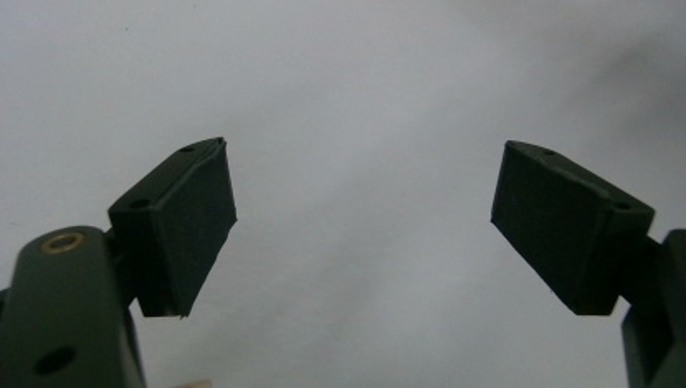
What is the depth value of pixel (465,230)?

approx. 18.5cm

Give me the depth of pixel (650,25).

approx. 29.8cm

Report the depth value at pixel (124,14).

approx. 21.8cm

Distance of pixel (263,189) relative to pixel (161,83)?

approx. 8.8cm

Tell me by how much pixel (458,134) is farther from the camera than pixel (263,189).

approx. 3.5cm

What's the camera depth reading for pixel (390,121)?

approx. 21.0cm

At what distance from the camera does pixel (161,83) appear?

approx. 19.9cm

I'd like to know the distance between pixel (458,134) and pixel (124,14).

approx. 21.6cm

